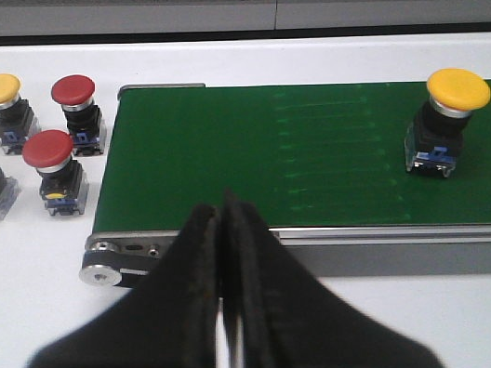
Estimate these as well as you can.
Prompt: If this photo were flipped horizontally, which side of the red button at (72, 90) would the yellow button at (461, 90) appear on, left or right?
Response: left

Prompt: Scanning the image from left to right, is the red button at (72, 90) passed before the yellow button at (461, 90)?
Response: yes

